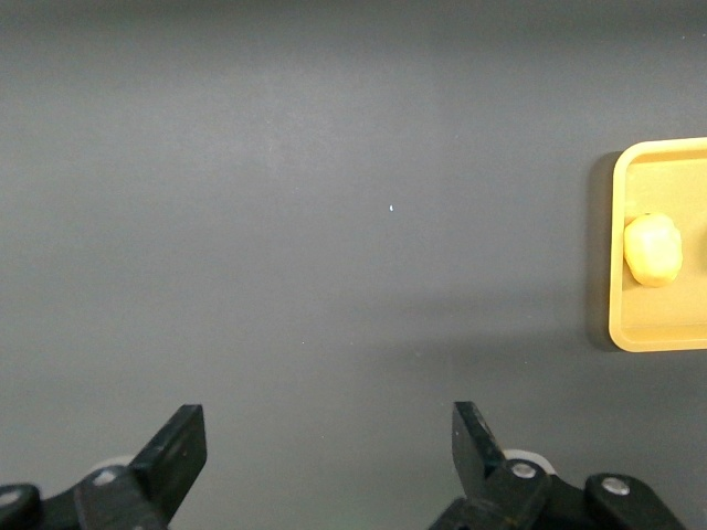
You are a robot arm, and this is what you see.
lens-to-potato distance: 49.7 cm.
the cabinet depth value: No cabinet in this image.
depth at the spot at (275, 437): 62.2 cm.
